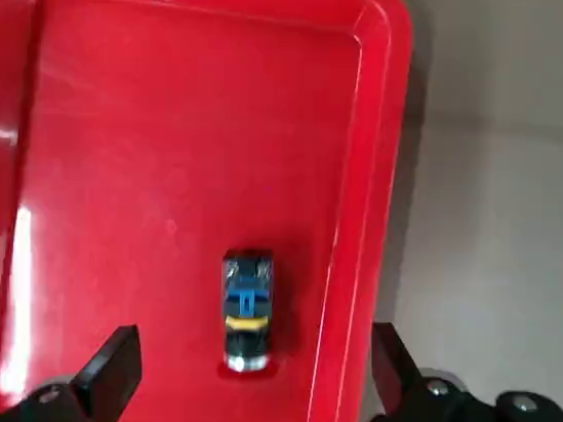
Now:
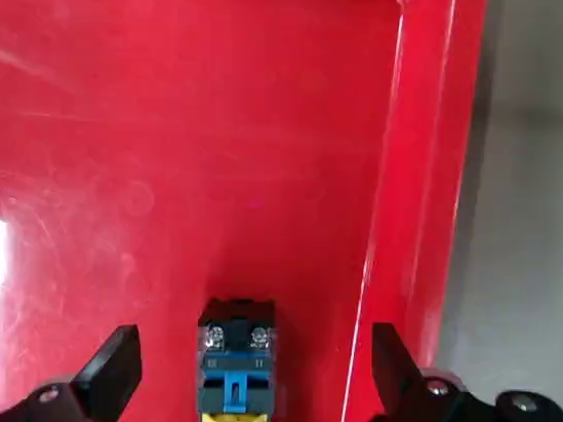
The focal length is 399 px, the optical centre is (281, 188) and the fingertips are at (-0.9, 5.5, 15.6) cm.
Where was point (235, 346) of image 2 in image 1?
[246, 274]
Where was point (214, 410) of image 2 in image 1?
[234, 314]
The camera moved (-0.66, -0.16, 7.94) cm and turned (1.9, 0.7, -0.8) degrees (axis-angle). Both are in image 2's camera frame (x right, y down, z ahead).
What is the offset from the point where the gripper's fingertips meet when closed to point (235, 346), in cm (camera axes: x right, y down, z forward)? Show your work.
Match in image 1: (246, 274)
Lens distortion: small
Corrected for the turn = (246, 274) rotated by (-1.9, -0.7, 0.8) degrees = (239, 288)
Disparity in y = 288 − 346 = -58 px
Pixels from centre = 288 − 188 = 100 px
Depth = (focal length × move down − pixels from centre × move ahead) ÷ disparity = (399 × (-0.16) − 100 × 7.94) ÷ (-58) = (-63.84 − 794) ÷ (-58) = -857.84 ÷ (-58) = 14.8 cm
Right of the camera = (x − centre x) × depth ÷ focal length = (235 − 281) × 14.8 ÷ 399 = -1.7 cm
Down from the camera = (y − centre y) × depth ÷ focal length = (346 − 188) × 14.8 ÷ 399 = 5.9 cm
Offset = (right, down, depth) − fingertips = (-1.7, 5.9, 14.8) − (-0.9, 5.5, 15.6) = (-0.8, 0.4, -0.8) cm
Between the fingers? yes
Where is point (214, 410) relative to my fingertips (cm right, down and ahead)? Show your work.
Match in image 1: (234, 314)
Lens distortion: small
Corrected for the turn = (234, 314) rotated by (-1.9, -0.7, 0.8) degrees = (227, 328)
Disparity in y = 328 − 410 = -82 px
Pixels from centre = 328 − 188 = 140 px
Depth = (focal length × move down − pixels from centre × move ahead) ÷ disparity = (399 × (-0.16) − 140 × 7.94) ÷ (-82) = (-63.84 − 1111.6) ÷ (-82) = -1175.44 ÷ (-82) = 14.3 cm
Right of the camera = (x − centre x) × depth ÷ focal length = (214 − 281) × 14.3 ÷ 399 = -2.4 cm
Down from the camera = (y − centre y) × depth ÷ focal length = (410 − 188) × 14.3 ÷ 399 = 8.0 cm
Offset = (right, down, depth) − fingertips = (-2.4, 8.0, 14.3) − (-0.9, 5.5, 15.6) = (-1.5, 2.5, -1.3) cm
Between the fingers? no
